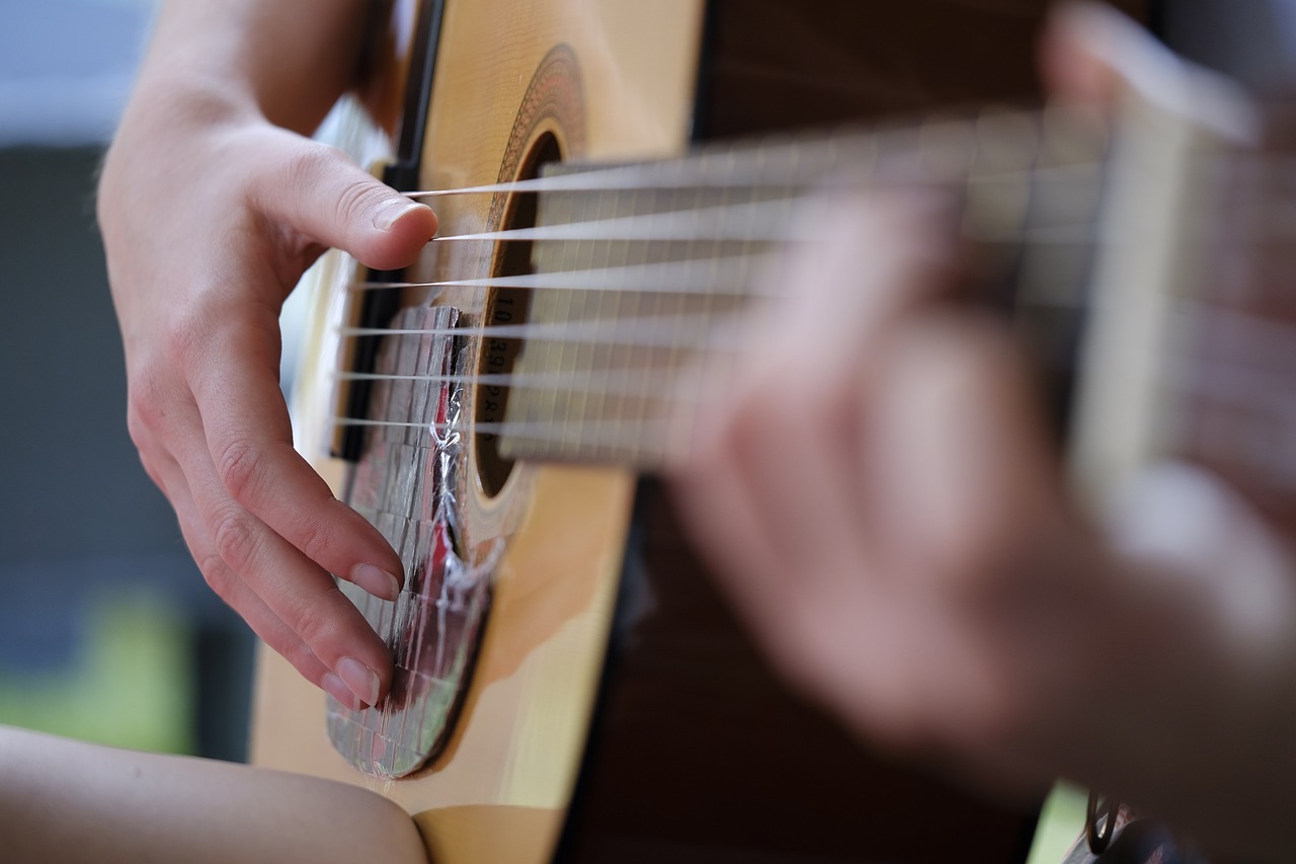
Sanity check: how long is the guitar soundhole really? [centimeters] A rough figure will do. Spell it out.

Ten centimetres

